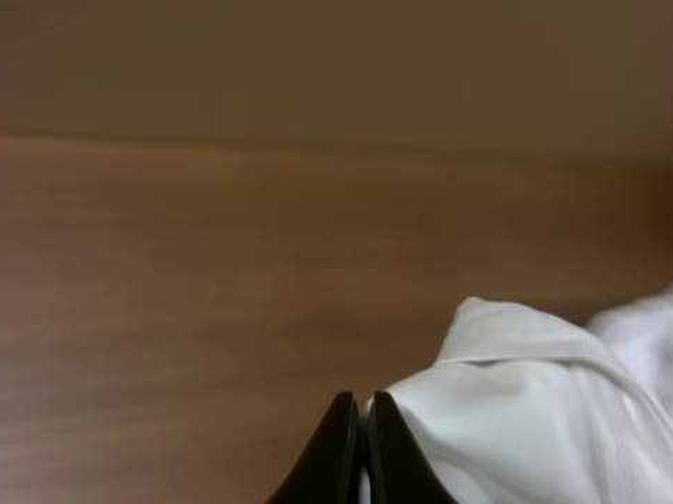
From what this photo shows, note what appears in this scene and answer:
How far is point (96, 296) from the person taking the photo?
0.34 metres

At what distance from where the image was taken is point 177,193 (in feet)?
1.31

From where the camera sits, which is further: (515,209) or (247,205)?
(515,209)

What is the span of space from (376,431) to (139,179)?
0.38 meters

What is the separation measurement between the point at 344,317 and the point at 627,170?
16.42 inches

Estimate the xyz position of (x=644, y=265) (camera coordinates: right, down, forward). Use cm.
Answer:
(32.2, 1.4, 45.1)

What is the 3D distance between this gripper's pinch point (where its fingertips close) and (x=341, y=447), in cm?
2.7

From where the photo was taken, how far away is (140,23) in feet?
1.09

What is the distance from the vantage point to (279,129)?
1.431ft

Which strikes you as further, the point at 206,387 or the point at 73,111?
the point at 73,111

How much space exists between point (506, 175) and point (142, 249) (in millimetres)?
368

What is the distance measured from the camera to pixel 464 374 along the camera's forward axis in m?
0.33

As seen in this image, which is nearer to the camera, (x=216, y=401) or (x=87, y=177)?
(x=216, y=401)

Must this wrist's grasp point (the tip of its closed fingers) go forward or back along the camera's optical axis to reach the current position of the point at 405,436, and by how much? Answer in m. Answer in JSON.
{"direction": "back", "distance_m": 0.024}

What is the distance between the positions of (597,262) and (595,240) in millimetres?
29

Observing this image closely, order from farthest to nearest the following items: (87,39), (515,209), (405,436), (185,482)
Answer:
(515,209) > (87,39) > (185,482) > (405,436)

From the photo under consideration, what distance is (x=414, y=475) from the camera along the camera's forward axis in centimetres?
6.0

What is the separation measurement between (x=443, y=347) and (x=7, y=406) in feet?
0.97

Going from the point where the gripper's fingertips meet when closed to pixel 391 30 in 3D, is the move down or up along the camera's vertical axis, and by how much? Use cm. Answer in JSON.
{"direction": "up", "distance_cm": 21.1}

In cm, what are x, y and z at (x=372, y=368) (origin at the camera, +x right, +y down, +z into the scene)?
(2.8, 8.9, 34.3)

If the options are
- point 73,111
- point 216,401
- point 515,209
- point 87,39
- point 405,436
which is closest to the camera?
point 405,436

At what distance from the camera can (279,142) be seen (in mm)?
450

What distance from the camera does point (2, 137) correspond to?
40.1 centimetres

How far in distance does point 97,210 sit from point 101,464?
194mm

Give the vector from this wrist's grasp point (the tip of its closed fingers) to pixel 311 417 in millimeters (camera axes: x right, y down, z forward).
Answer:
(-22, 81, 222)

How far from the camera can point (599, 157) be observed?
1.735 feet

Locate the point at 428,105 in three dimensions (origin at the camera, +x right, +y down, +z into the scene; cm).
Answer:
(8.9, -14.1, 43.2)
